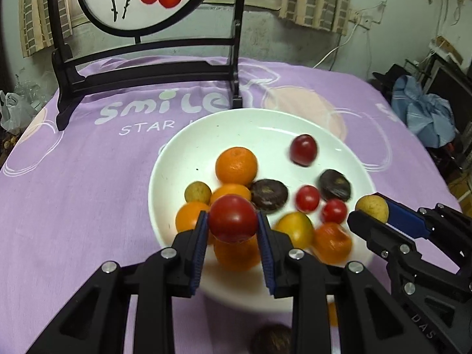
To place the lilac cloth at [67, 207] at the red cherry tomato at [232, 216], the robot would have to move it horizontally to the right in the image.
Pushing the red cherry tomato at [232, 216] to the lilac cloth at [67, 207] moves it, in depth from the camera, farther
